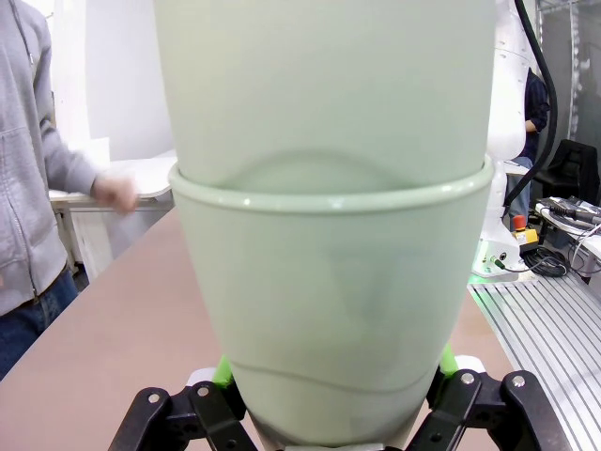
Prompt: How far is pixel [540, 328] from me, looking through this camera?
(A) 56.7 cm
(B) 39.6 cm
Response: (A) 56.7 cm

Prompt: Camera distance of pixel [202, 195]?
(A) 6.0 cm
(B) 3.5 cm
Response: (A) 6.0 cm

Prompt: From where the camera stands, is pixel [386, 358] or pixel [102, 275] closer?
(A) pixel [102, 275]
(B) pixel [386, 358]
Response: (B) pixel [386, 358]

Prompt: Which one's nearer, pixel [220, 437] or pixel [531, 298]?
(A) pixel [220, 437]
(B) pixel [531, 298]
Response: (A) pixel [220, 437]

Prompt: Tell me how far into the scene pixel [470, 413] sits, measured from the camera.
(A) 3.9 cm
(B) 7.8 cm
Response: (B) 7.8 cm

